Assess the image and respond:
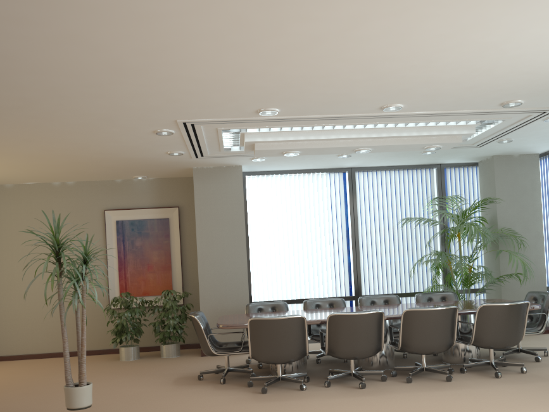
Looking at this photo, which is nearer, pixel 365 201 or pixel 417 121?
pixel 417 121

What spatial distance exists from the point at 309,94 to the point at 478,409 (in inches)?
132

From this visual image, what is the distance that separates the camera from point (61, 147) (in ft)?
23.6

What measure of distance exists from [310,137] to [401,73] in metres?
2.12

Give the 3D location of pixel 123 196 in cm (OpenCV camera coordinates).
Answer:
(-265, -17, 989)

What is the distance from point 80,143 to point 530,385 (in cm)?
590

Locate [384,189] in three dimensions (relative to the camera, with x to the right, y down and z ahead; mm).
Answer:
(1963, -284, 10056)

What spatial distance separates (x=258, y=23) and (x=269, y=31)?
0.53 feet

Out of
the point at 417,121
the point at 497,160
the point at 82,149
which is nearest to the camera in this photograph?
the point at 417,121

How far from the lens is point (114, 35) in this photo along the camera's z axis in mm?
3934

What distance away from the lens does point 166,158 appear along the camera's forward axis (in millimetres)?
8277

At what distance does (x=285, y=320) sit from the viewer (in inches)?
235

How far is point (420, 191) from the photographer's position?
10100mm

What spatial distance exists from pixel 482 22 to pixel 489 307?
3.36m

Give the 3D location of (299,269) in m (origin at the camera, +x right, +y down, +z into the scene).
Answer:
(0.45, 1.11, 9.79)

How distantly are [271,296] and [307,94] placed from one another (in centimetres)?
505

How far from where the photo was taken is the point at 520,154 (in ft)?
31.2

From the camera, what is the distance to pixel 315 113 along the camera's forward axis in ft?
20.3

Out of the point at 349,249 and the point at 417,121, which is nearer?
the point at 417,121

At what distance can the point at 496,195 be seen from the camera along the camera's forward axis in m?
9.40

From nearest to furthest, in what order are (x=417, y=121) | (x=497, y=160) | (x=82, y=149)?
1. (x=417, y=121)
2. (x=82, y=149)
3. (x=497, y=160)

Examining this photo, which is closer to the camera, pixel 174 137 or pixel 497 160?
pixel 174 137

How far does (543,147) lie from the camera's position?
8971 mm
